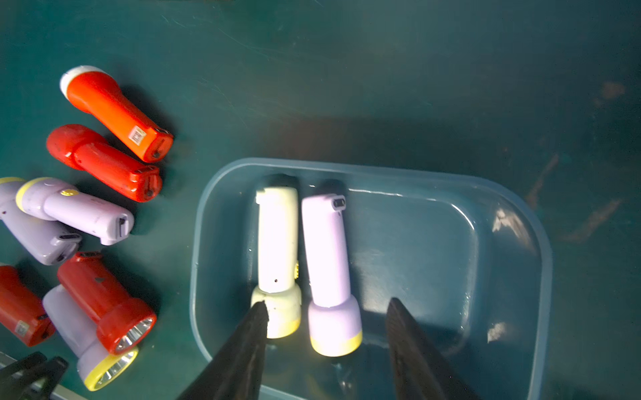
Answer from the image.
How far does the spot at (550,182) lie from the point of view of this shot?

19.2 centimeters.

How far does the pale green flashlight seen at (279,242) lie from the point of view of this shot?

20.0 centimeters.

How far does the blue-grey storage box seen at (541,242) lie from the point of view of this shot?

13.4 centimeters.

